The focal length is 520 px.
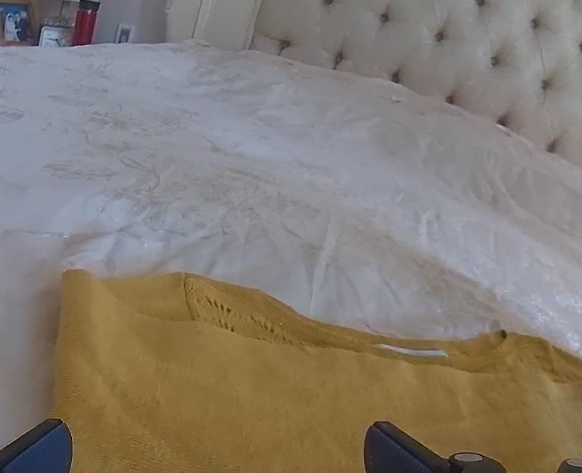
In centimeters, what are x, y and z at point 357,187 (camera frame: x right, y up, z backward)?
(8.1, 6.1, -62.5)

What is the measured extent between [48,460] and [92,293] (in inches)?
5.20

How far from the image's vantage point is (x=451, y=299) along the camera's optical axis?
0.407 m

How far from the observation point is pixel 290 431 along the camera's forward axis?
0.669ft

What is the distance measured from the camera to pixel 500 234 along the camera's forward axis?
2.164 feet

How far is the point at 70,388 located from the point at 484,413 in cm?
21.8

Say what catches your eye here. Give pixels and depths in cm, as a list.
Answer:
- red bottle (86, 21): 122.9 cm
- tufted cream headboard (466, 28): 120.9 cm
- mustard-yellow knit sweater (238, 401): 21.0 cm

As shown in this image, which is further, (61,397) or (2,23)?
(2,23)

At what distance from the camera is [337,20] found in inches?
50.46

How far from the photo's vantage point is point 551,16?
1141 millimetres

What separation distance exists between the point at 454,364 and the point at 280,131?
0.535m

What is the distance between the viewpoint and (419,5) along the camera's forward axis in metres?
1.221

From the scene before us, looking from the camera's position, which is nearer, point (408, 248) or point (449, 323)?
point (449, 323)

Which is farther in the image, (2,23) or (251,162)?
(2,23)

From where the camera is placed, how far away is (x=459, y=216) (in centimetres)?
65.6

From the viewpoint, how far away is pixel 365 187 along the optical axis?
630 mm

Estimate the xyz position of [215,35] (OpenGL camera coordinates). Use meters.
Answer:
(-0.198, 0.578, -1.381)

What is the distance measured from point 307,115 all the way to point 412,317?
64.5 cm
